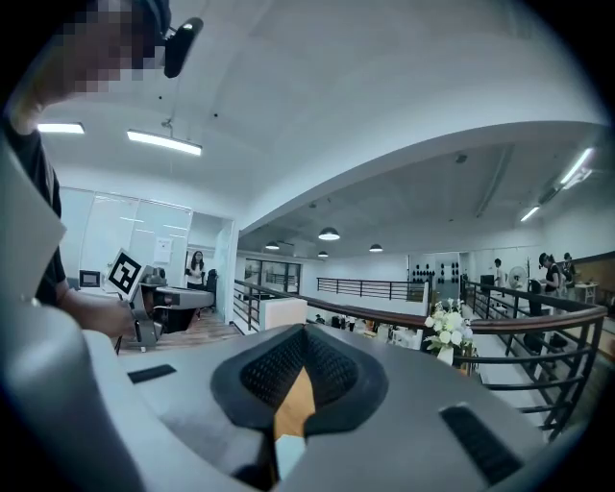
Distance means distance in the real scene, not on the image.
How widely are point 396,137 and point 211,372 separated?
1.383 m

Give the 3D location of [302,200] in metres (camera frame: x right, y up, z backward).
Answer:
(-0.059, 0.615, -1.699)

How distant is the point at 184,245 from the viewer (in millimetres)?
2220

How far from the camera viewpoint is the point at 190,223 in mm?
2308

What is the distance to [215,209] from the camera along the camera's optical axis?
260.6cm

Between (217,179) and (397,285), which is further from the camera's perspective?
(397,285)

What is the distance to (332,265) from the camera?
6368 mm

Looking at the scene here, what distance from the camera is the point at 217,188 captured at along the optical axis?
2.611 meters

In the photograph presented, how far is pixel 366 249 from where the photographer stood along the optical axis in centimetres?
527.9

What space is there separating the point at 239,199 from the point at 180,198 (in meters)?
1.222

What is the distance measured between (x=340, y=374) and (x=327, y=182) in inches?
57.20

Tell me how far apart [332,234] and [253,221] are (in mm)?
1661

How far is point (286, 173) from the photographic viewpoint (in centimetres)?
191.6

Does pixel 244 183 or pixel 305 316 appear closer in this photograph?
pixel 305 316

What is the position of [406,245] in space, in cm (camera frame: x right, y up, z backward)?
(337.2, 19.3, -435.5)

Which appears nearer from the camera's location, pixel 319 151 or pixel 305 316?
pixel 305 316

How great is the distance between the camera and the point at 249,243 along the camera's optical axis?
192.18 inches

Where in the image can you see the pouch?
(288, 453)
